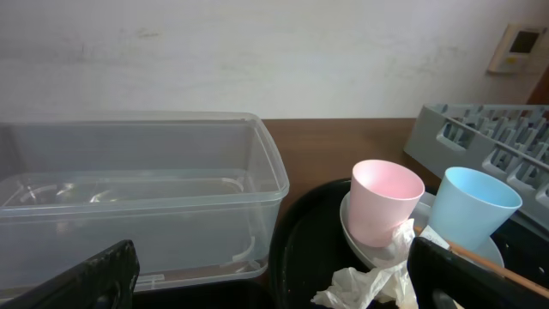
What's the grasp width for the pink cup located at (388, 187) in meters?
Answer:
~0.066 m
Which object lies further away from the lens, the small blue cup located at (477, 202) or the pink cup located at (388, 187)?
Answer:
the pink cup
